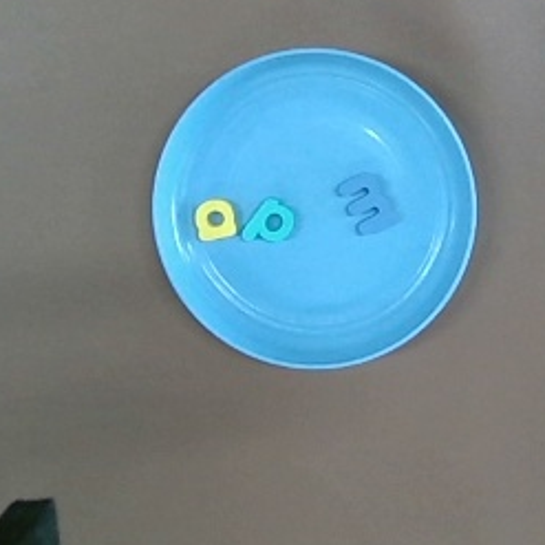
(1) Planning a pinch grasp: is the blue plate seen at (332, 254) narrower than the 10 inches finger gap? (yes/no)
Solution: yes
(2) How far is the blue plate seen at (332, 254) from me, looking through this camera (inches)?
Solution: about 21 inches
